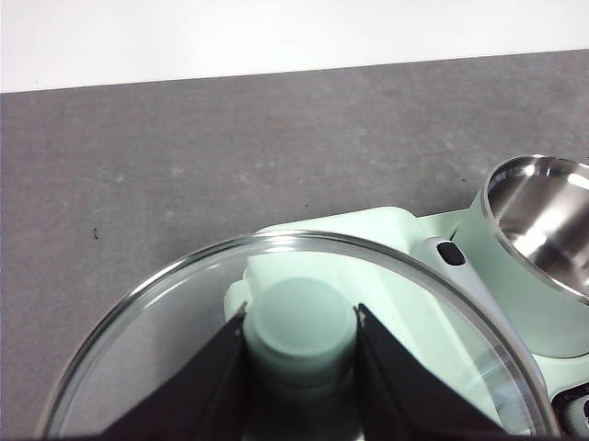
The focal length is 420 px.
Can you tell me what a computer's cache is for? A cache keeps often-used data close at hand so it can be fetched faster.
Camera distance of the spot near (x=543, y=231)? Roughly 0.412 metres
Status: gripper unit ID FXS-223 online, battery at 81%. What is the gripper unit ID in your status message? The gripper unit ID is FXS-223.
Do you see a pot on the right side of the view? Yes, there is.
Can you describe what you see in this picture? A clear lid with a pale green knob is in front of a mint-green appliance and a round metal-lined pot on a dark grey surface.
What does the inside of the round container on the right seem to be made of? Shiny metal
